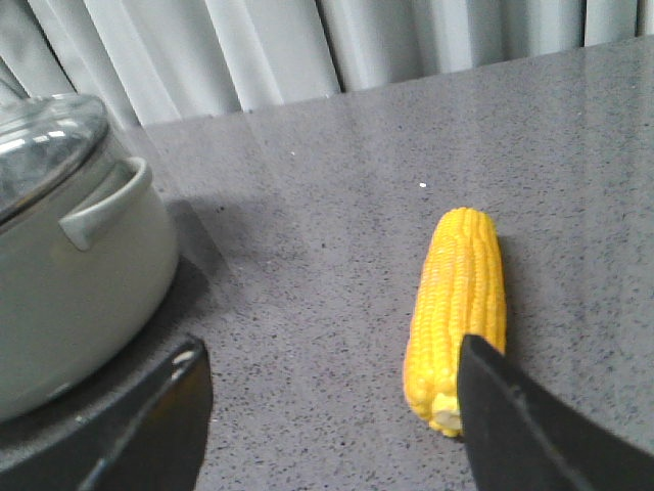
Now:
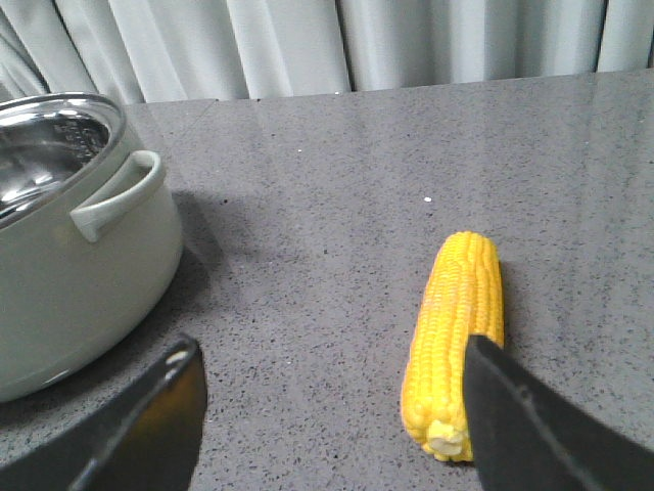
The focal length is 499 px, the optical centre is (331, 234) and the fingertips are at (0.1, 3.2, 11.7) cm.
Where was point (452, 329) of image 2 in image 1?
[450, 301]
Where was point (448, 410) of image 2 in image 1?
[450, 381]
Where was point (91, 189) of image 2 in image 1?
[78, 197]
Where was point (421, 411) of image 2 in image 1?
[424, 385]
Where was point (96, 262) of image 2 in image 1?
[89, 271]
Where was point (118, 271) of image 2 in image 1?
[112, 279]
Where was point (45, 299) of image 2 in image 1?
[39, 310]
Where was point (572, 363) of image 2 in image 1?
[579, 328]
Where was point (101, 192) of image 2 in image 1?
[89, 200]
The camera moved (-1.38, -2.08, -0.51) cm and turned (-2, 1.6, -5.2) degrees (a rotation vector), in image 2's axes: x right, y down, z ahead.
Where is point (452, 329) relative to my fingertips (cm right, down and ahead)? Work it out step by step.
In image 1: (450, 301)
Lens distortion: small
Corrected for the turn = (450, 301) rotated by (2, -1.6, 5.2) degrees = (429, 293)
Parallax in y = 293 - 329 = -36 px
Pixels from centre = 293 - 234 = 59 px
Depth = (focal length * move down - pixels from centre * move ahead) / parallax = (499 * (-2.08) - 59 * (-0.51)) / (-36) = (-1037.92 - (-30.09)) / (-36) = -1007.83 / (-36) = 28.0 cm
Right of the camera = (x - centre x) * depth / focal length = (452 - 331) * 28.0 / 499 = 6.8 cm
Down from the camera = (y - centre y) * depth / focal length = (329 - 234) * 28.0 / 499 = 5.3 cm
Offset = (right, down, depth) - fingertips = (6.8, 5.3, 28.0) - (0.1, 3.2, 11.7) = (6.7, 2.1, 16.3) cm
Between the fingers? no
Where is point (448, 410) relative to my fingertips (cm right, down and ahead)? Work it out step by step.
In image 1: (450, 381)
Lens distortion: small
Corrected for the turn = (450, 381) rotated by (2, -1.6, 5.2) degrees = (422, 371)
Parallax in y = 371 - 410 = -39 px
Pixels from centre = 371 - 234 = 137 px
Depth = (focal length * move down - pixels from centre * move ahead) / parallax = (499 * (-2.08) - 137 * (-0.51)) / (-39) = (-1037.92 - (-69.87)) / (-39) = -968.05 / (-39) = 24.8 cm
Right of the camera = (x - centre x) * depth / focal length = (448 - 331) * 24.8 / 499 = 5.8 cm
Down from the camera = (y - centre y) * depth / focal length = (410 - 234) * 24.8 / 499 = 8.7 cm
Offset = (right, down, depth) - fingertips = (5.8, 8.7, 24.8) - (0.1, 3.2, 11.7) = (5.7, 5.5, 13.1) cm
Between the fingers? no
